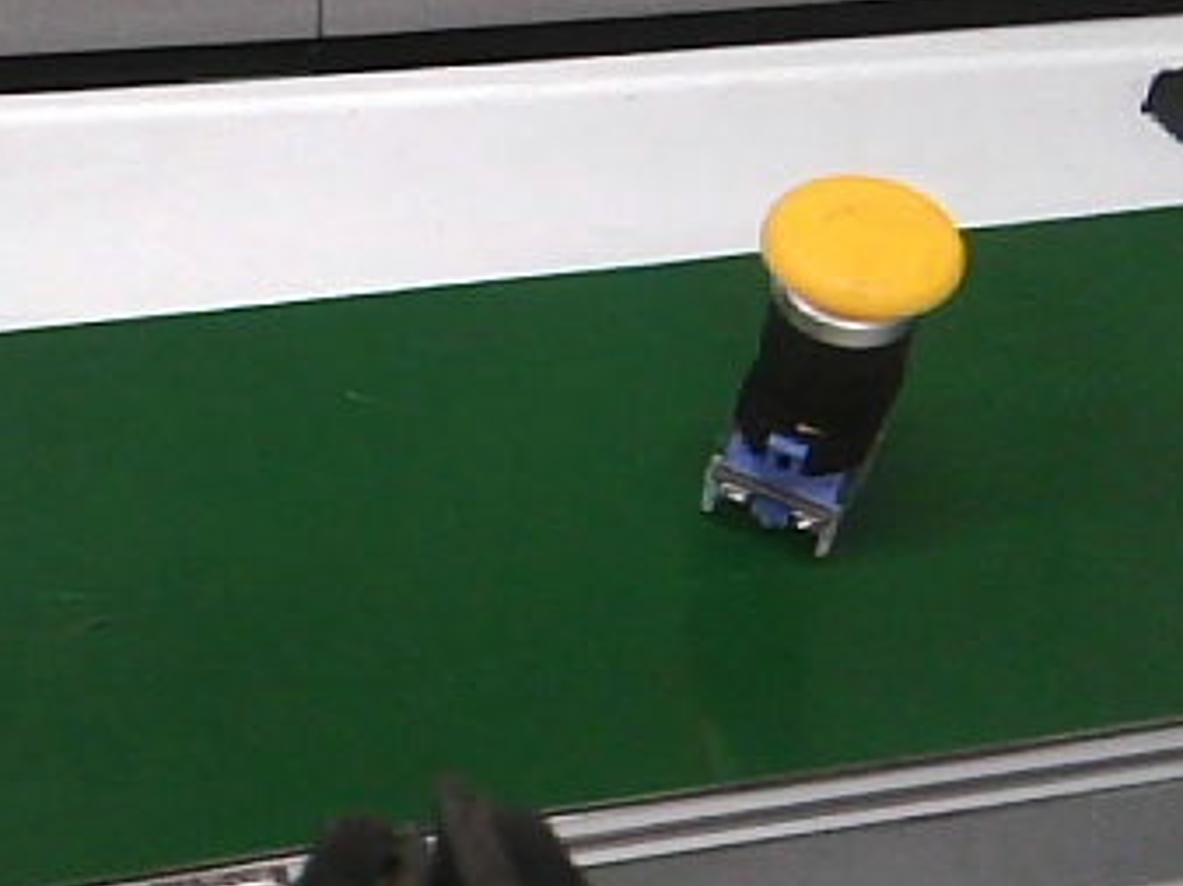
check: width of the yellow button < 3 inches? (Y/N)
Y.
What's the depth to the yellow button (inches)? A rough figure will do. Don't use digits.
Twelve inches.
